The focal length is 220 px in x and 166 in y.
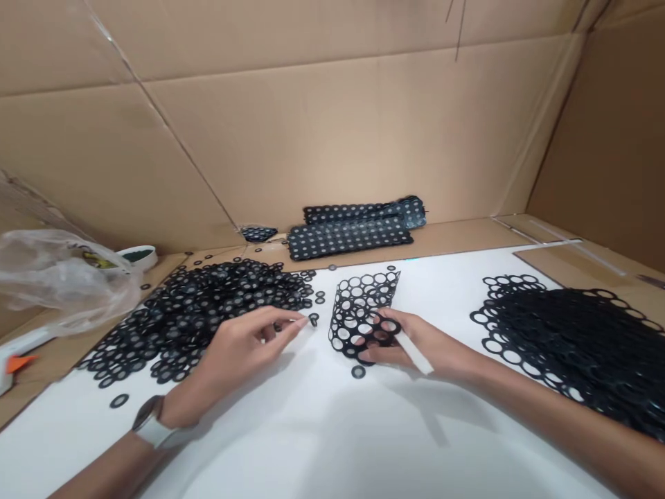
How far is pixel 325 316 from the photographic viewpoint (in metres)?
0.383

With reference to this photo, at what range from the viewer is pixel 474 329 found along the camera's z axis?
0.320 metres

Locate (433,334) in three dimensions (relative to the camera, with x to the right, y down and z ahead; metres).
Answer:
(0.122, 0.136, 0.255)

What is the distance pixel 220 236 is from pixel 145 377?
1.369ft

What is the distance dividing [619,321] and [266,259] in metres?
0.651

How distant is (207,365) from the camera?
25.4 cm

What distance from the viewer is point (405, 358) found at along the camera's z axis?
24.5 cm

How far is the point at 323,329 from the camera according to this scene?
0.358 metres

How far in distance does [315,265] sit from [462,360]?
14.21 inches

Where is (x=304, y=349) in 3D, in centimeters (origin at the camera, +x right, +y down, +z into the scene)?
(-4.2, 20.1, 33.7)

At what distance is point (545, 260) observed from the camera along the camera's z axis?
42.7 cm

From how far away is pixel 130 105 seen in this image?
1.312 feet

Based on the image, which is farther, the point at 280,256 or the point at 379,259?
the point at 280,256

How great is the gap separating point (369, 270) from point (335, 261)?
0.090 m

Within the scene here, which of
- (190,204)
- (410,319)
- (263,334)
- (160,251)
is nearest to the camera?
(410,319)

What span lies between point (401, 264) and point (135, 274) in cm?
58.3

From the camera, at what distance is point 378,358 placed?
267 millimetres

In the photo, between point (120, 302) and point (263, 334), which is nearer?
point (263, 334)

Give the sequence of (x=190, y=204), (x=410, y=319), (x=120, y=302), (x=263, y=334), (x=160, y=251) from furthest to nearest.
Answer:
(x=160, y=251) > (x=190, y=204) > (x=120, y=302) > (x=263, y=334) > (x=410, y=319)

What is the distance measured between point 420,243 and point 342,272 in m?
0.221

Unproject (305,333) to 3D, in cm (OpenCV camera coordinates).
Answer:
(-4.3, 18.0, 35.7)

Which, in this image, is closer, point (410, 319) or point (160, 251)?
point (410, 319)

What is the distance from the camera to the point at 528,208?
590mm
